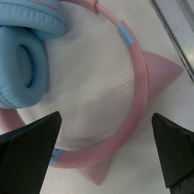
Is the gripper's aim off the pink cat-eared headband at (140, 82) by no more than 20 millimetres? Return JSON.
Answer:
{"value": false}
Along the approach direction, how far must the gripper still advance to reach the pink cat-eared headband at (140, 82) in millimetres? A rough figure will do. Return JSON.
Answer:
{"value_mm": 39}
